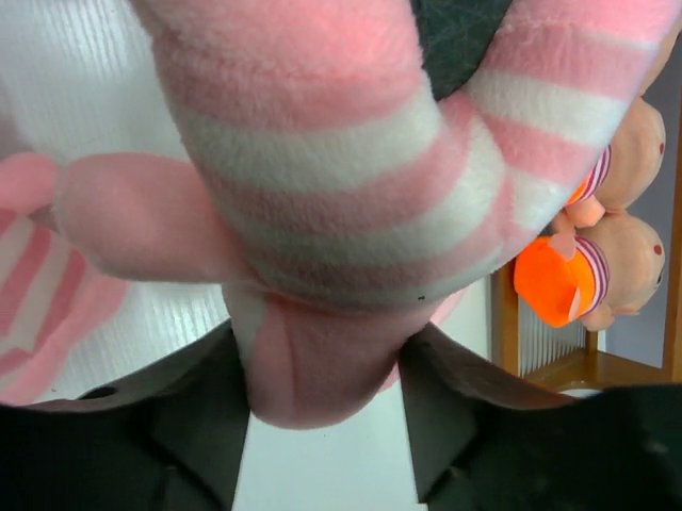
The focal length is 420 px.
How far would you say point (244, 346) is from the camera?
0.11 metres

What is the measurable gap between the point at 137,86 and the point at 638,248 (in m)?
0.44

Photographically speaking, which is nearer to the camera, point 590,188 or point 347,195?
point 347,195

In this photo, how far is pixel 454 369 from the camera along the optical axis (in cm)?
8.6

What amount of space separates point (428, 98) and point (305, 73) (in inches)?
0.88

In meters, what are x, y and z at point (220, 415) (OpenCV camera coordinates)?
(-0.030, 0.038, 0.102)

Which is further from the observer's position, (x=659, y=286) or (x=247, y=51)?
(x=659, y=286)

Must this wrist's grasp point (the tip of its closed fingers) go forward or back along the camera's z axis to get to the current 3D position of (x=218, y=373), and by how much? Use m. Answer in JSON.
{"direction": "back", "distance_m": 0.048}

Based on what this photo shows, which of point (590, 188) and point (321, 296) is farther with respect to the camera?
point (590, 188)

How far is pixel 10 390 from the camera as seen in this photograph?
18.1 cm

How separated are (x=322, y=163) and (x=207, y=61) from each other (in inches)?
0.89

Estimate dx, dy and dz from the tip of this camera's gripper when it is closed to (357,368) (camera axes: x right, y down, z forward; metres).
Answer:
(0.009, 0.010, -0.040)

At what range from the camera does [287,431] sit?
337 millimetres

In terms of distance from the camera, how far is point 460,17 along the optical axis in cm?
7.1

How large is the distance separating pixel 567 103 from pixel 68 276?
0.692ft

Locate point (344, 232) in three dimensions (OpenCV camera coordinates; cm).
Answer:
(0.0, -0.5, 7.6)

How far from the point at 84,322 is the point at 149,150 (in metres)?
0.11

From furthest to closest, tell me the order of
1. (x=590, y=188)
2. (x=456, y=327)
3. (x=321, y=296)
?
1. (x=456, y=327)
2. (x=590, y=188)
3. (x=321, y=296)

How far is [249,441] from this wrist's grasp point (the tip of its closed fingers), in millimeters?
220

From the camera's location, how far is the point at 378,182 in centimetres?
7.1

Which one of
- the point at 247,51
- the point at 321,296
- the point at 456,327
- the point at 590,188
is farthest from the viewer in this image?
the point at 456,327

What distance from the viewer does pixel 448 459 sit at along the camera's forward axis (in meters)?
0.08

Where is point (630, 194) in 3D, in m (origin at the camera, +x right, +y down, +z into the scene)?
(0.267, -0.060, 0.388)

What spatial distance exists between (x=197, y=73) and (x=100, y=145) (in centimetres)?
22.4

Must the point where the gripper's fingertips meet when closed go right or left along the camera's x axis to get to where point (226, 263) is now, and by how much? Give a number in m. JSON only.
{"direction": "left", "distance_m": 0.019}

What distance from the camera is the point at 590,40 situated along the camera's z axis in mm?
72

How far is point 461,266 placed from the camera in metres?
0.08
